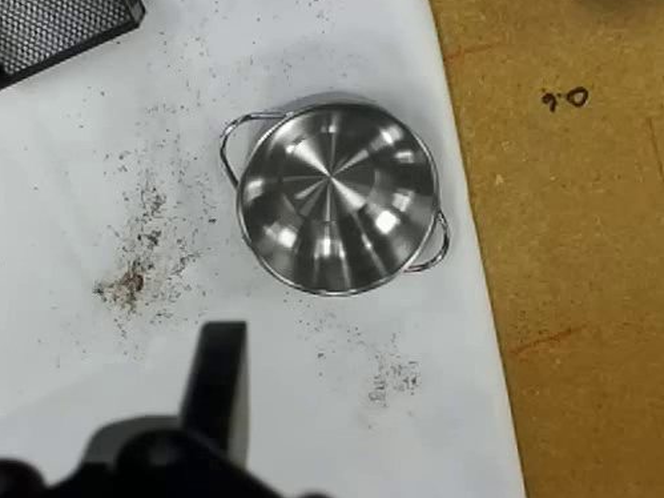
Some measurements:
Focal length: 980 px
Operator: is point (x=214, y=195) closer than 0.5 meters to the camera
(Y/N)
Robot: N
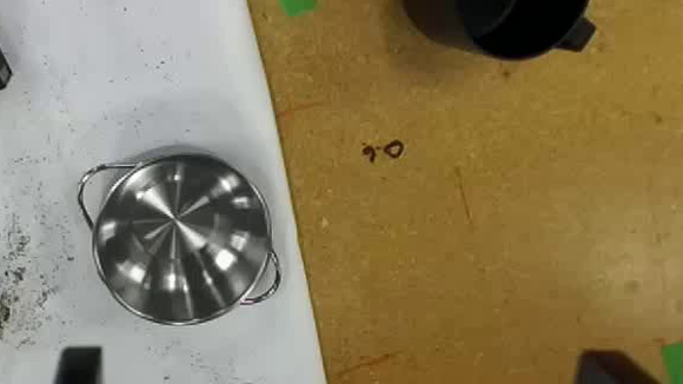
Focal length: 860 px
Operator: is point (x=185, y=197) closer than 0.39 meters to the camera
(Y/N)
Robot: N
